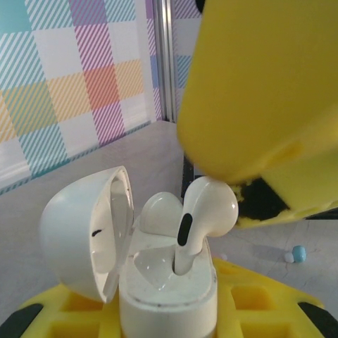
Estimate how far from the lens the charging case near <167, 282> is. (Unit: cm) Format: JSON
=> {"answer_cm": 5.4}
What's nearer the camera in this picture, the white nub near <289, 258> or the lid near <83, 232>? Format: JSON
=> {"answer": "lid"}
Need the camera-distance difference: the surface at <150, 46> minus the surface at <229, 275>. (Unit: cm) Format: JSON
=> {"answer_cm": 65.7}
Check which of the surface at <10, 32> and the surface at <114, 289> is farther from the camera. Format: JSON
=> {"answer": "surface at <10, 32>"}
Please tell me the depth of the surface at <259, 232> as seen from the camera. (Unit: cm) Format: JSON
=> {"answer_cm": 37.1}
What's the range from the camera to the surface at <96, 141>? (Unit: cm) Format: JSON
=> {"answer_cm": 66.9}
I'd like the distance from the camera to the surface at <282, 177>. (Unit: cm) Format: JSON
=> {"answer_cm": 9.4}
